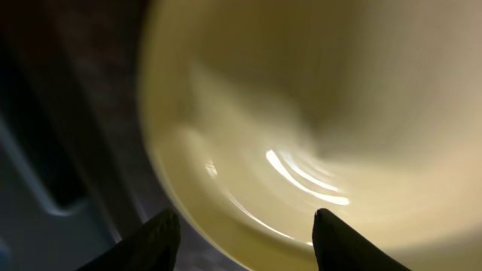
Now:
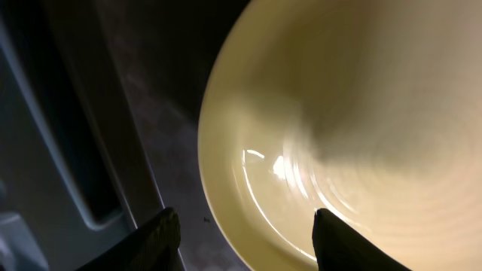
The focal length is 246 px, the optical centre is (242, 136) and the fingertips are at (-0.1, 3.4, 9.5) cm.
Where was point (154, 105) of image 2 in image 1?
[111, 90]
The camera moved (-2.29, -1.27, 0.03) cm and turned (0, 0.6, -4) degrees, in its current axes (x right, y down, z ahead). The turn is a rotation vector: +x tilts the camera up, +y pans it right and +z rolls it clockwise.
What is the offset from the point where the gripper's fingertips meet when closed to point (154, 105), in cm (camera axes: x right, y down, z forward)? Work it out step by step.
Match in image 1: (111, 90)
Lens distortion: small
With the camera's turn undone = (111, 90) rotated by (0, -0.6, 4) degrees = (111, 81)
Shift in x = 111 - 154 = -43 px
Pixels from centre = 111 - 242 = -131 px
Depth = (focal length * move right - pixels from centre * move ahead) / shift = (246 * (-2.29) - (-131) * 0.03) / (-43) = (-563.34 - (-3.93)) / (-43) = -559.41 / (-43) = 13.0 cm
Right of the camera = (x - centre x) * depth / focal length = (154 - 242) * 13.0 / 246 = -4.7 cm
Down from the camera = (y - centre y) * depth / focal length = (105 - 136) * 13.0 / 246 = -1.6 cm
Offset = (right, down, depth) - fingertips = (-4.7, -1.6, 13.0) - (-0.1, 3.4, 9.5) = (-4.6, -5.0, 3.5) cm
Is that point where the fingertips would close? no
